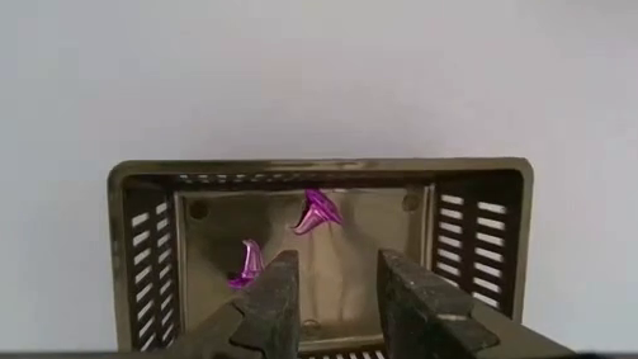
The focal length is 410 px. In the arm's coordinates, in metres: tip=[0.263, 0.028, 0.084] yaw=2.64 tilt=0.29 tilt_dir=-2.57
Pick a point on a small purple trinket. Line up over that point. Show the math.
Small purple trinket: pixel (320, 209)
Going straight down, the gripper lands at: (299, 225)
Gap right in the image ≈ 0.010 m
Gap up in the image ≈ 0.008 m
Image right, in the arm's axes = (cos(yaw), sin(yaw)) = (cos(2.64), sin(2.64)) = (-0.877, 0.481)
Image up, in the arm's axes = (-sin(yaw), cos(yaw)) = (-0.481, -0.877)
Move = gap right × image right + gap up × image up = 0.010 × (-0.877, 0.481) + 0.008 × (-0.481, -0.877) = (-0.013, -0.002) m
New position = tip + move = (0.263, 0.028) + (-0.013, -0.002) = (0.250, 0.026) m
Length of the move = √((-0.013)² + (-0.002)²) = 0.013 m
Lined up already (within 0.02 m)? 0.013 < 0.02, so yes
